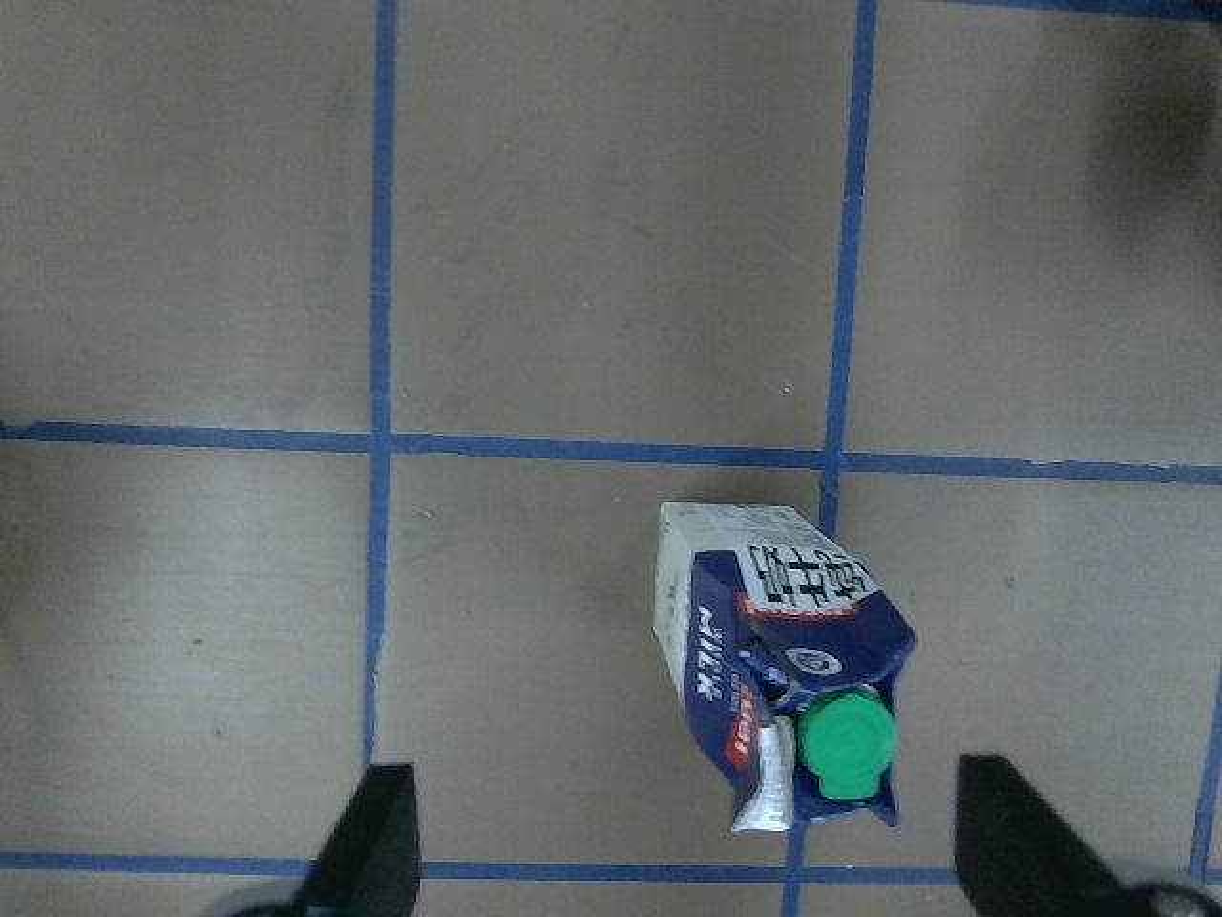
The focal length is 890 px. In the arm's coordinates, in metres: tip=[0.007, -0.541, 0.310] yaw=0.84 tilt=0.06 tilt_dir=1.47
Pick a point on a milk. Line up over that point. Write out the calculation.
Milk: at (774, 660)
Going straight down, the gripper lands at: (612, 522)
Error right in the picture ≈ 0.044 m
Error up in the picture ≈ -0.018 m
Picture right, in the arm's axes = (cos(yaw), sin(yaw)) = (cos(0.84), sin(0.84)) = (0.667, 0.745)
Picture up, in the arm's axes = (-sin(yaw), cos(yaw)) = (-0.745, 0.667)
Move = error right * picture right + error up * picture up = 0.044 * (0.667, 0.745) + (-0.018) * (-0.745, 0.667) = (0.043, 0.021) m
Target = tip + move = (0.007, -0.541) + (0.043, 0.021) = (0.050, -0.520) m
Length of the move = sqrt(0.043^2 + 0.021^2) = 0.048 m
Already lined up (within 0.02 m)? 0.048 >= 0.02, so no
